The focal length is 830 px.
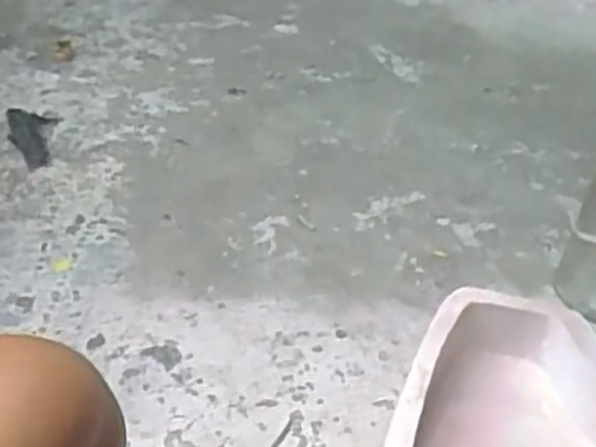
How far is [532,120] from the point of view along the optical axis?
1.81 metres

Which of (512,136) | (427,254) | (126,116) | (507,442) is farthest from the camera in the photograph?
(512,136)

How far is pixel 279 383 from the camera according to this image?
1.02m

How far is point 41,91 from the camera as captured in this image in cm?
155.4

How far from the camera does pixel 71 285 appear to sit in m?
1.11

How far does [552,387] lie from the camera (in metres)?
1.01

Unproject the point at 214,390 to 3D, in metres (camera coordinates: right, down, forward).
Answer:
(-0.100, 0.199, 0.989)

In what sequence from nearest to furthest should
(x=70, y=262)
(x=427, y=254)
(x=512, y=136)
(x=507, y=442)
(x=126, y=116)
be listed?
(x=507, y=442)
(x=70, y=262)
(x=427, y=254)
(x=126, y=116)
(x=512, y=136)

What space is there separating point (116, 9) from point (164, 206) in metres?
0.81

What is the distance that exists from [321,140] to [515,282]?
0.49 meters

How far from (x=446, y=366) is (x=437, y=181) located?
0.50m

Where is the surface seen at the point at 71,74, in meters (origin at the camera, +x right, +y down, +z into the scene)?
(-0.446, -0.294, 1.621)

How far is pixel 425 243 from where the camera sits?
1311 mm

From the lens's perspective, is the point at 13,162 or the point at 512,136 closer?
the point at 13,162

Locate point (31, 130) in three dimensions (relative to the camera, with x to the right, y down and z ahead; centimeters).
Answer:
(-45.7, -15.9, 140.3)

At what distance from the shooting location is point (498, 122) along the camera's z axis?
1.77m

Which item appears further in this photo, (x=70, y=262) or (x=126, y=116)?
(x=126, y=116)

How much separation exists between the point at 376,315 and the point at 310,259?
15.3 centimetres

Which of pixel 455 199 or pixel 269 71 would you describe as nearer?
pixel 455 199

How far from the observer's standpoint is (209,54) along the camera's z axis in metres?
1.80

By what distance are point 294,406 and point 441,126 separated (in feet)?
2.67

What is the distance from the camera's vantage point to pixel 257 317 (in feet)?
3.63

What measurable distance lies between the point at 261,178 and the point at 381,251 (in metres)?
0.25
